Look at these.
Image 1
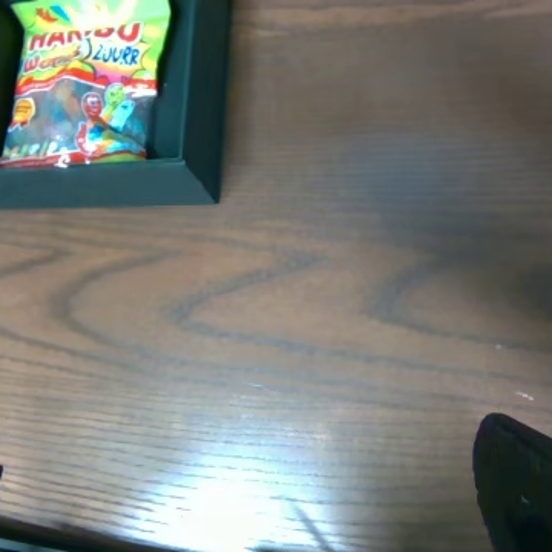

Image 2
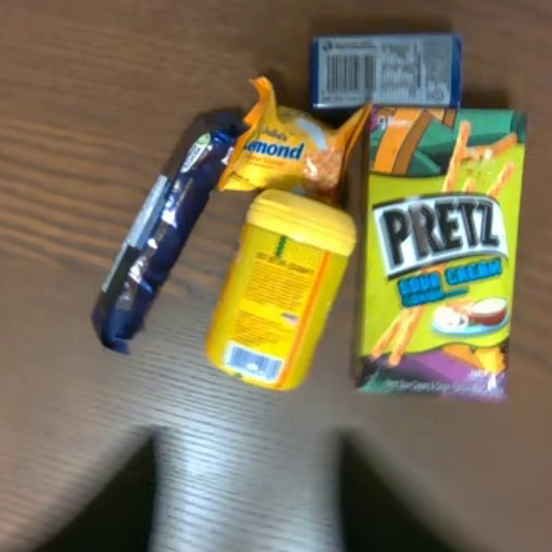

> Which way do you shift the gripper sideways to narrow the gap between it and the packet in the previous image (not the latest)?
left
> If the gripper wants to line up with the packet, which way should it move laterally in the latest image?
right
